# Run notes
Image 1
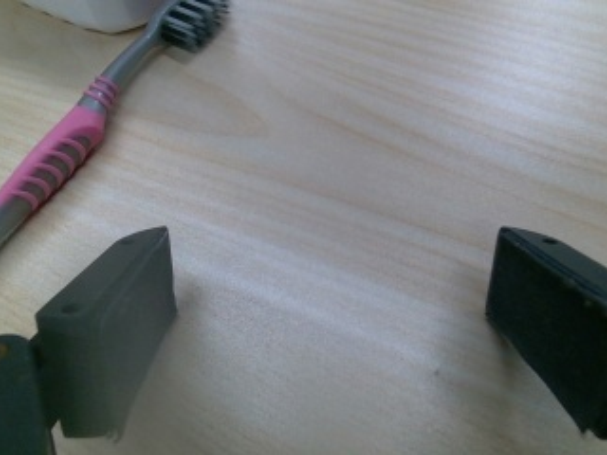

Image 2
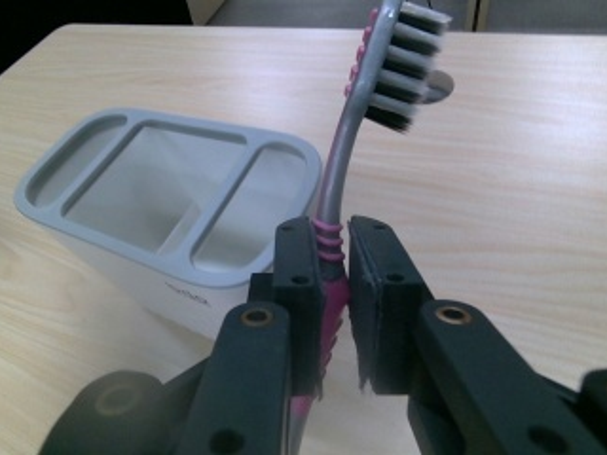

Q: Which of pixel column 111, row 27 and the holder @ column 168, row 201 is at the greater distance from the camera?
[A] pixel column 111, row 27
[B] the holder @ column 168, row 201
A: [A] pixel column 111, row 27
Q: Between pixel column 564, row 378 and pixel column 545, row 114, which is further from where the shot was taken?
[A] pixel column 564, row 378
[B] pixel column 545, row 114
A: [B] pixel column 545, row 114
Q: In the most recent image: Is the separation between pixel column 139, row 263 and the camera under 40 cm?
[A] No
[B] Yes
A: [B] Yes
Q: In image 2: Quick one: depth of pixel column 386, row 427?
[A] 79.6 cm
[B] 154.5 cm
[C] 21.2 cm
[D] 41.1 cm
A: [C] 21.2 cm
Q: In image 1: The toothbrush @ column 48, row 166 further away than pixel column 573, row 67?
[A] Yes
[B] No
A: [B] No
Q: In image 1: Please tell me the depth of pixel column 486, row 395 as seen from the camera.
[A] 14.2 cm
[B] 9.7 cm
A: [B] 9.7 cm
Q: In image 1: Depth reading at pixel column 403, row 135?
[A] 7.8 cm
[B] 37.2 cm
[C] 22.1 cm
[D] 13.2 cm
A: [D] 13.2 cm
